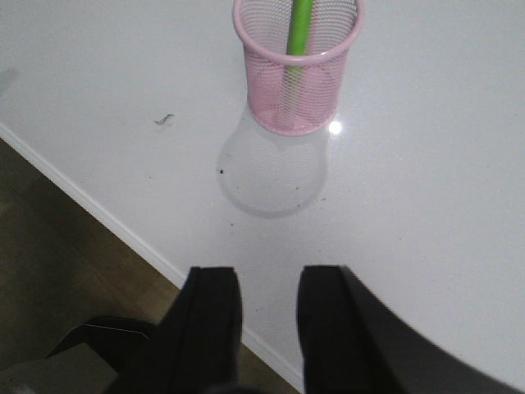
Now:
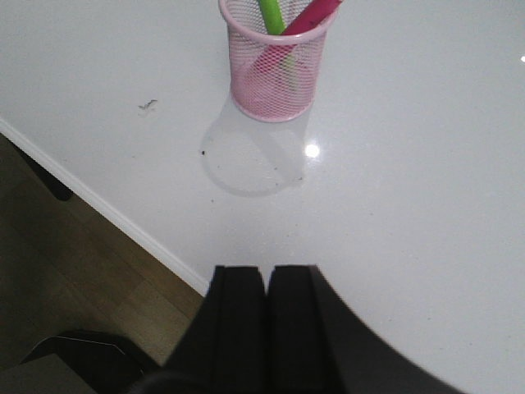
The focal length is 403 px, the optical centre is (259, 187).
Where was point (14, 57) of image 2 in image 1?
[27, 70]
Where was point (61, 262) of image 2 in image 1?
[88, 250]
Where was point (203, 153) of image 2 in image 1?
[221, 172]
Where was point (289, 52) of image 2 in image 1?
[309, 71]
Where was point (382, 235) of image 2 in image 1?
[410, 260]
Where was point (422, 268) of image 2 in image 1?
[452, 296]
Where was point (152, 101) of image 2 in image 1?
[169, 115]
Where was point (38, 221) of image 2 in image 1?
[65, 210]
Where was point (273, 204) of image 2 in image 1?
[294, 226]
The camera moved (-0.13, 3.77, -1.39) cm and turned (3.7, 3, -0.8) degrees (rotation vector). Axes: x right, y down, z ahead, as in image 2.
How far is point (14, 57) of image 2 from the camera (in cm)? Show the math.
Same point in image 1: (27, 70)
Lens distortion: small
Without the rotation = (27, 70) rotated by (-3.7, -3, 0.8) degrees = (4, 91)
Disparity in y = 91 - 57 = 34 px
Pixels from centre = 91 - 187 = -96 px
Depth = (focal length * move down - pixels from centre * move ahead) / disparity = (403 * 3.77 - (-96) * (-1.39)) / 34 = (1519.31 - 133.44) / 34 = 1385.87 / 34 = 40.8 cm
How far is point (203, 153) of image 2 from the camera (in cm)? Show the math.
Same point in image 1: (221, 172)
Lens distortion: small
Without the rotation = (221, 172) rotated by (-3.7, -3, 0.8) degrees = (200, 197)
Disparity in y = 197 - 153 = 44 px
Pixels from centre = 197 - 187 = 10 px
Depth = (focal length * move down - pixels from centre * move ahead) / disparity = (403 * 3.77 - 10 * (-1.39)) / 44 = (1519.31 - (-13.9)) / 44 = 1533.21 / 44 = 34.8 cm
